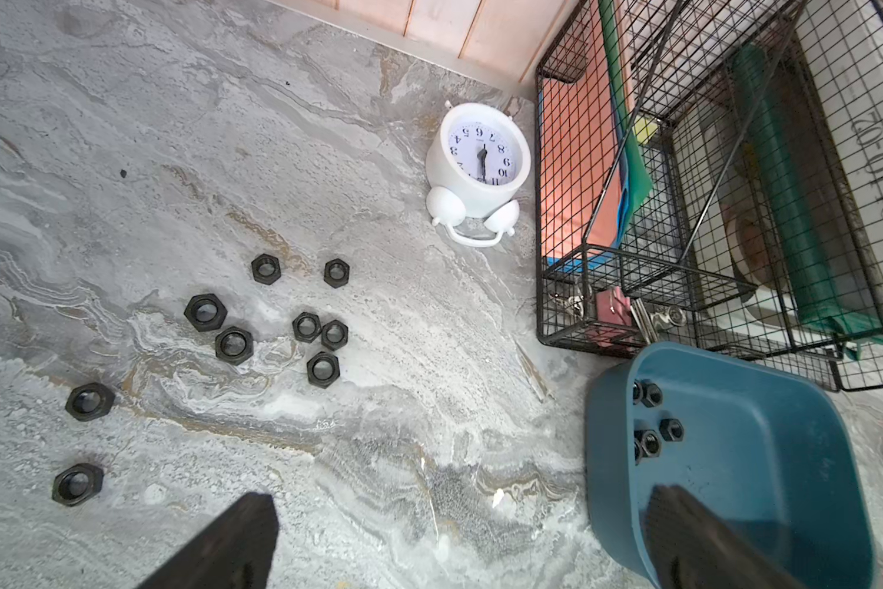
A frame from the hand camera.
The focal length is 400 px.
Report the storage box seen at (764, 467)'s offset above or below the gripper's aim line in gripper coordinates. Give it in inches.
Down: 9.2in.
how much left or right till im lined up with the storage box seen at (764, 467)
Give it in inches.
Right: 11.4in.
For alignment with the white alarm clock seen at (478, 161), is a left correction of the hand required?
No.
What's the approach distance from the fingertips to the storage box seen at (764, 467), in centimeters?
Approximately 19.8cm.
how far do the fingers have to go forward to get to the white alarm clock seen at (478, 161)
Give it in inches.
Approximately 11.4in.
